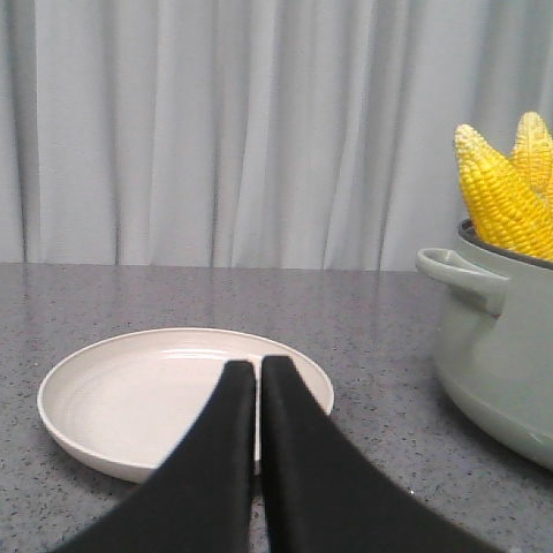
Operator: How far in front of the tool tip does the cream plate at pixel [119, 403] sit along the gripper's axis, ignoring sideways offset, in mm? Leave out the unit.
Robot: 237
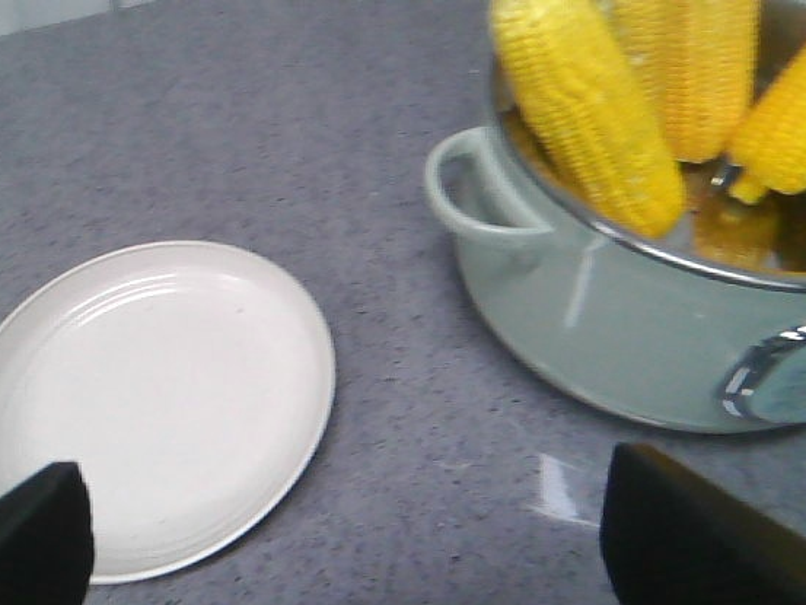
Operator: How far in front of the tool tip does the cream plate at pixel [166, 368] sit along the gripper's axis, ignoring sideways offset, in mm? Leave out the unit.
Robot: 274
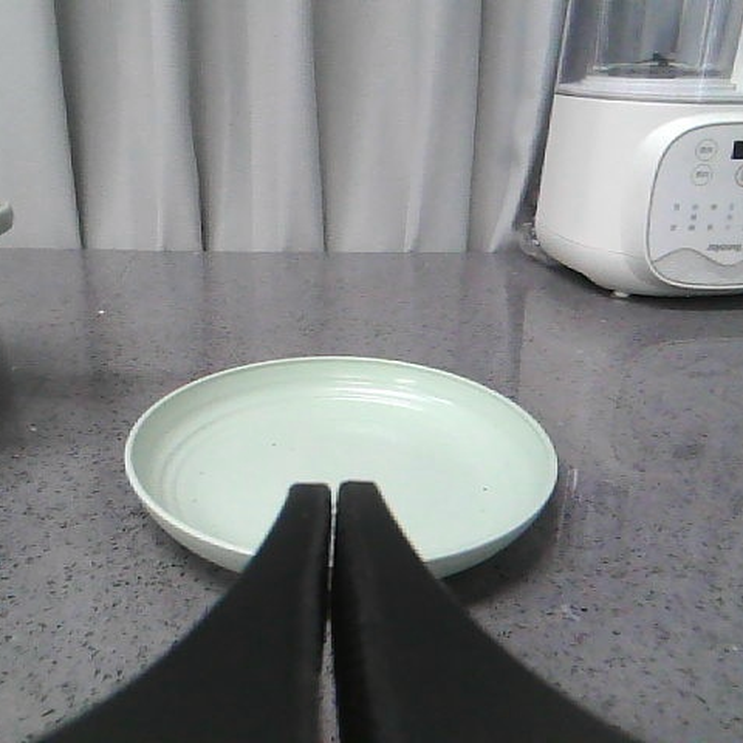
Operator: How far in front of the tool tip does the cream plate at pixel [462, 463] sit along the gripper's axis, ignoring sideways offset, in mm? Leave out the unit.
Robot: 237
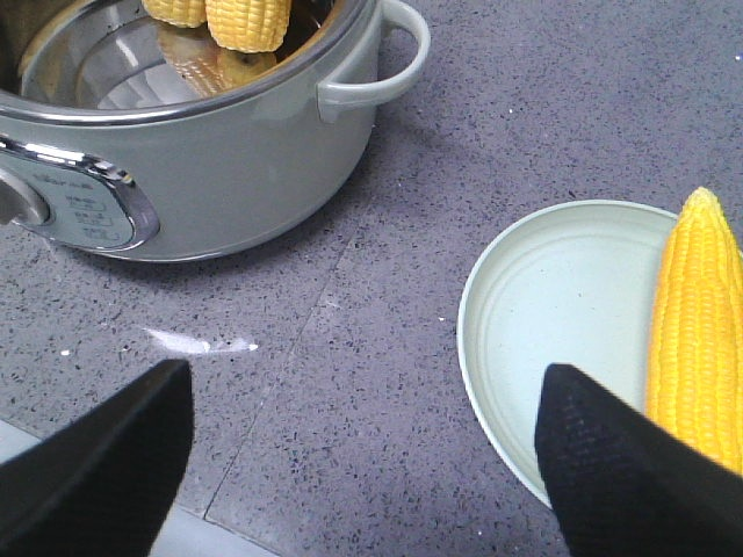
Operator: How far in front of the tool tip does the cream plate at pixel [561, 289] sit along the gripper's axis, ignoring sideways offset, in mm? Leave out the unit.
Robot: 223
